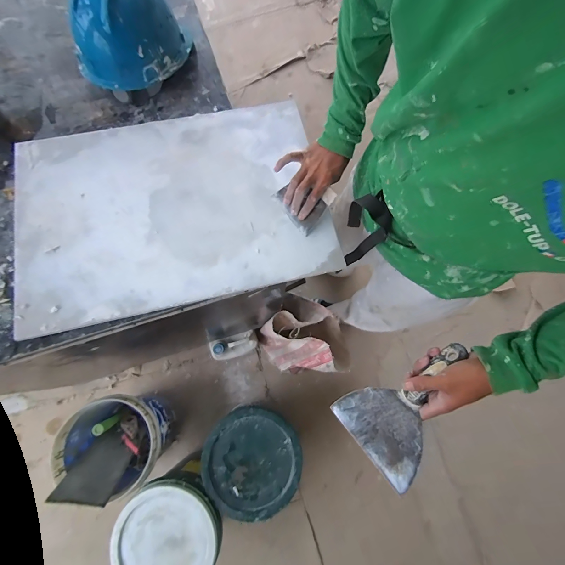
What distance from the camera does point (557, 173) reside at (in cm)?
20.4

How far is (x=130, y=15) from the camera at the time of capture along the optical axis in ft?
1.731

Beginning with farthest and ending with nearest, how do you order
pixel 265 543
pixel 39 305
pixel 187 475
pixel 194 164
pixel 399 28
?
pixel 265 543 > pixel 187 475 > pixel 194 164 > pixel 39 305 > pixel 399 28

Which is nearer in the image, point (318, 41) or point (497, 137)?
point (497, 137)

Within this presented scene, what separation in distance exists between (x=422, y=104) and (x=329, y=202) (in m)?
0.291

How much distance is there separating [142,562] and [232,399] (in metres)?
0.548

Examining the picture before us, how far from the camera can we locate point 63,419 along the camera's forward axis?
3.843 feet

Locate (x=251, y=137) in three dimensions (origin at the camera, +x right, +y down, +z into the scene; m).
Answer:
(-0.068, -0.312, 0.624)

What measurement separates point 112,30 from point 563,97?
689 mm

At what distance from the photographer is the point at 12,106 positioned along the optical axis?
0.630 meters

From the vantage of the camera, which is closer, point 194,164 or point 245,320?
point 194,164

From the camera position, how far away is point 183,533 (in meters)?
0.820

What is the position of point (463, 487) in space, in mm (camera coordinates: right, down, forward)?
(775, 879, 1245)

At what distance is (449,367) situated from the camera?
0.389 metres

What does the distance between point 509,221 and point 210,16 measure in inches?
87.41

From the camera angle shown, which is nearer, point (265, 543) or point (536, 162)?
point (536, 162)

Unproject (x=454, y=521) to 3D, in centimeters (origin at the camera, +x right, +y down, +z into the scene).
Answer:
(69.7, 97.0, 118.0)

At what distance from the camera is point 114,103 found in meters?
0.653

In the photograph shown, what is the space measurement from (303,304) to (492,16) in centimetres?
96.2

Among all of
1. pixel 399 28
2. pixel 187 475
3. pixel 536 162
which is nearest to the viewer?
pixel 536 162

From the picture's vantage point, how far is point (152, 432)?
0.911 metres

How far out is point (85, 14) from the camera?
1.790 ft

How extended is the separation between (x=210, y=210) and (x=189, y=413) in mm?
978
